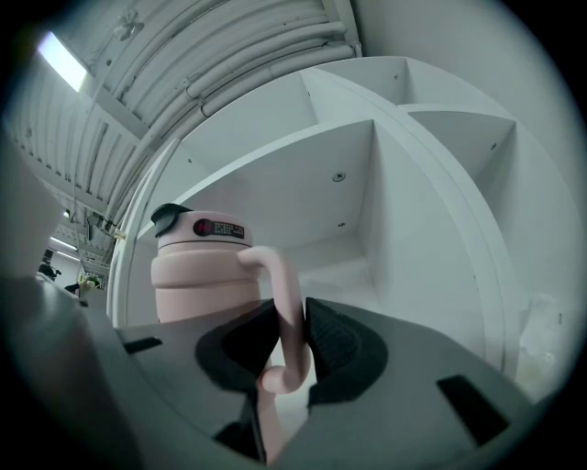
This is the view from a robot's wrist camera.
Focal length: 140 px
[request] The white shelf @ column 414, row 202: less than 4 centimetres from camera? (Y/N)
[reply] N
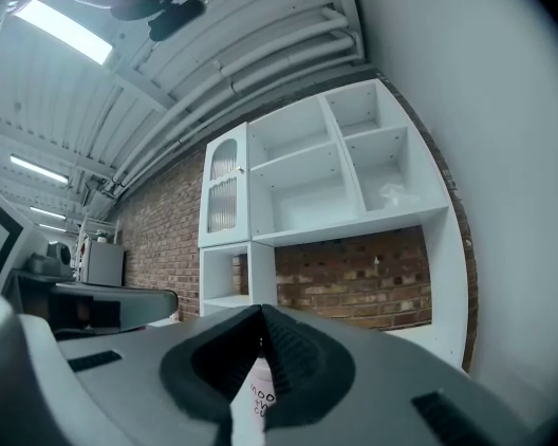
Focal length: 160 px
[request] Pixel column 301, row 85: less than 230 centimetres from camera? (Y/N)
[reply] Y
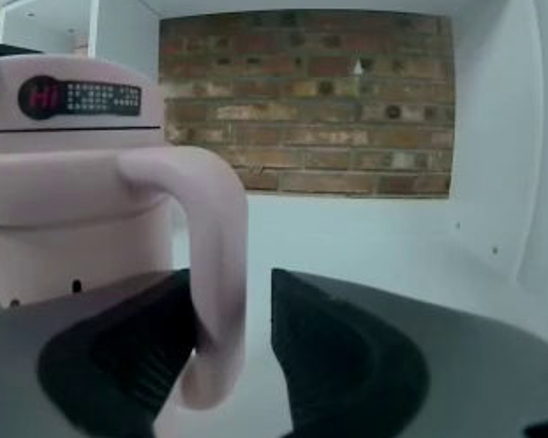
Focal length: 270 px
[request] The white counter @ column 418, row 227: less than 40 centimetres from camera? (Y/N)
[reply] N
